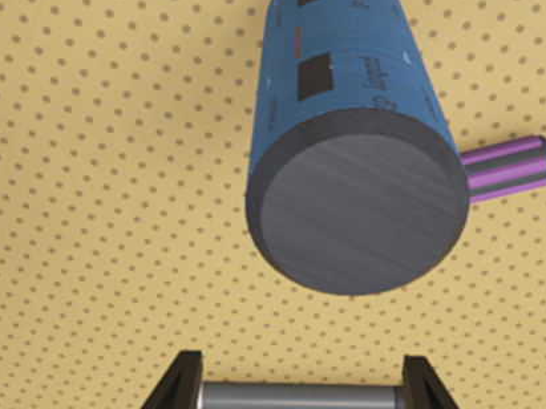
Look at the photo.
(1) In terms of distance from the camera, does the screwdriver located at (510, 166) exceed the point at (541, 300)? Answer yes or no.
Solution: no
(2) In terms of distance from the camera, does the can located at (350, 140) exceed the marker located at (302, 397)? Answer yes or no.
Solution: no
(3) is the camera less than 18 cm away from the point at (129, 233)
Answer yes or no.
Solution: no
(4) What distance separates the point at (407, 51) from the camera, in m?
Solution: 0.191 m
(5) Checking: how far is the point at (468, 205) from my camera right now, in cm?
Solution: 16.1 cm
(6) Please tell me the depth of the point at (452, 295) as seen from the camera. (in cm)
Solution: 34.6 cm
